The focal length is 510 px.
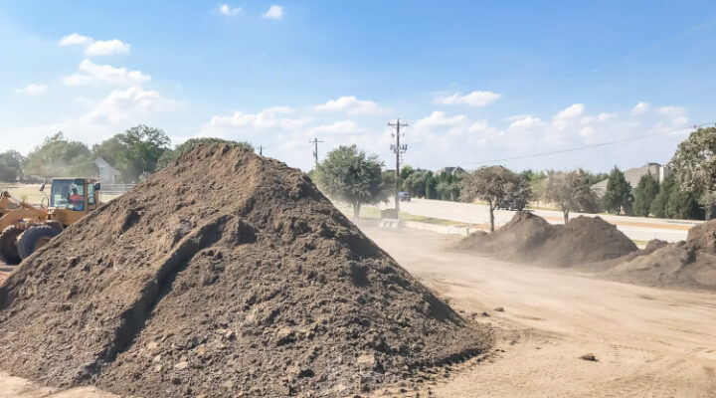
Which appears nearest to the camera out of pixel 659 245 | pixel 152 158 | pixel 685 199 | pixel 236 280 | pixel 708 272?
pixel 236 280

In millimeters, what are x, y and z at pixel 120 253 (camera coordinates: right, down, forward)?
(-4358, 996, 9359)

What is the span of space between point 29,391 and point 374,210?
1843 inches

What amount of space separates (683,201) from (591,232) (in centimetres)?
2572

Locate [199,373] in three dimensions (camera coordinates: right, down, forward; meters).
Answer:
(-2.08, 2.28, 6.66)

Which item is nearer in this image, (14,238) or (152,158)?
(14,238)

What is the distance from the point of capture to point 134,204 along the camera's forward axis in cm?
1089

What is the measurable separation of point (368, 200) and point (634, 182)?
4502cm

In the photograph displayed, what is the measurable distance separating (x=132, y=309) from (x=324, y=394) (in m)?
3.38

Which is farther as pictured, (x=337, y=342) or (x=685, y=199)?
(x=685, y=199)

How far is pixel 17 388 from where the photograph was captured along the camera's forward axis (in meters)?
6.77

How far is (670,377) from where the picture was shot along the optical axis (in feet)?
24.7

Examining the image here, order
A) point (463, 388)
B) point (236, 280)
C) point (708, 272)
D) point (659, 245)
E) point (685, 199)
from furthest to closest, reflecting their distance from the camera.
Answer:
point (685, 199) > point (659, 245) > point (708, 272) > point (236, 280) > point (463, 388)

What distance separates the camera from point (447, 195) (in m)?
76.0

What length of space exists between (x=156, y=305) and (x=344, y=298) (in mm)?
2932

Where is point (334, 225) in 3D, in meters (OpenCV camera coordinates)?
(-0.46, 0.52, 10.00)

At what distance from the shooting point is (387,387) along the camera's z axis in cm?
659

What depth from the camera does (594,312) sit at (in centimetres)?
1182

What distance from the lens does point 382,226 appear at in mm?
34000

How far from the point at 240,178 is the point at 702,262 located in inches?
589

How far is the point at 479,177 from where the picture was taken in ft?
90.4

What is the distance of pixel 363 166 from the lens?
35688 mm

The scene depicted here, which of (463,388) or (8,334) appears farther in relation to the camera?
(8,334)
